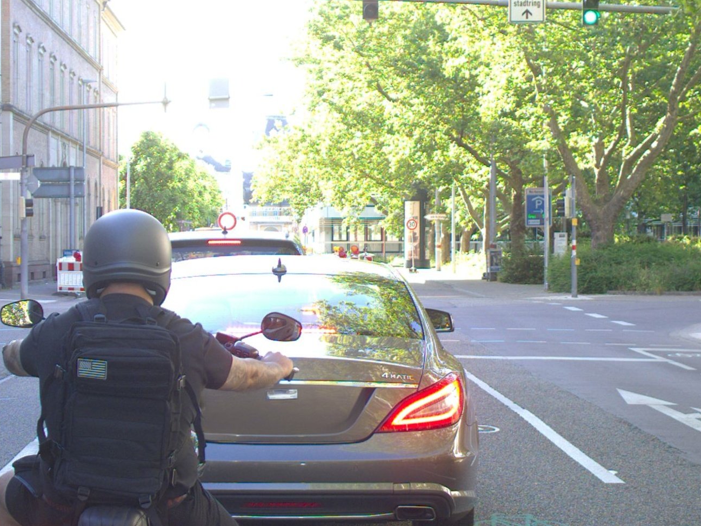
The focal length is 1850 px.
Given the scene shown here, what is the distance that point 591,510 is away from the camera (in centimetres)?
1069

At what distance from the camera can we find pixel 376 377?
8006 millimetres

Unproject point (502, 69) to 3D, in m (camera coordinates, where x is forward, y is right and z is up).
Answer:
(61.12, 4.99, 6.31)

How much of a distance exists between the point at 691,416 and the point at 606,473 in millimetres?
4546

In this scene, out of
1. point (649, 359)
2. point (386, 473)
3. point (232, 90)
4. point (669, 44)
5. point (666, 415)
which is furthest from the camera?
point (669, 44)

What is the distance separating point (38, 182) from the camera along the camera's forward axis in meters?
63.3

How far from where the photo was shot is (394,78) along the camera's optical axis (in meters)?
75.5

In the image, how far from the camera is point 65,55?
233 ft

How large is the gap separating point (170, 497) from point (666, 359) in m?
20.8

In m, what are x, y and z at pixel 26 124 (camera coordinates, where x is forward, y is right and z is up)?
(60.47, -10.61, 4.52)

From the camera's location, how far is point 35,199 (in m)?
63.2

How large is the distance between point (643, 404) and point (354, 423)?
33.8 ft

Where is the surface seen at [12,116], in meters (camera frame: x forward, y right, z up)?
(59.55, -10.91, 4.69)

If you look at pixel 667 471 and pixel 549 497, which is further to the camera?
pixel 667 471

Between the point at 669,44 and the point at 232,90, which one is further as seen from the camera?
the point at 669,44

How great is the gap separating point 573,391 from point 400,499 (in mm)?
11596

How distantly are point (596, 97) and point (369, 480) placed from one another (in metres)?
51.2

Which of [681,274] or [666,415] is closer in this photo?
[666,415]

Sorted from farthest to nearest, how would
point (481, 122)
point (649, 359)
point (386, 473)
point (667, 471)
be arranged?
1. point (481, 122)
2. point (649, 359)
3. point (667, 471)
4. point (386, 473)

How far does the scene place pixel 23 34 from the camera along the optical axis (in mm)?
60359

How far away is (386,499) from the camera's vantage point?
26.0 feet

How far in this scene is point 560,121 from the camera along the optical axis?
56.4 m

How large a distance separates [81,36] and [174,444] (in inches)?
2836
